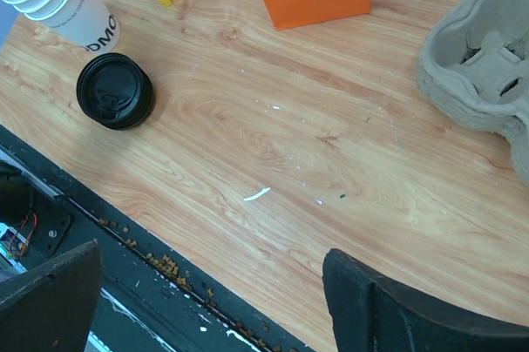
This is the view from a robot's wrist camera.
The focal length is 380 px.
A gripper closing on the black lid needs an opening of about 0.10 m.
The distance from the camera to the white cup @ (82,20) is 0.49 m.
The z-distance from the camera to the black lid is 0.49 m.
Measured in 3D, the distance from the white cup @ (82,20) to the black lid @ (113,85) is 0.10 m.
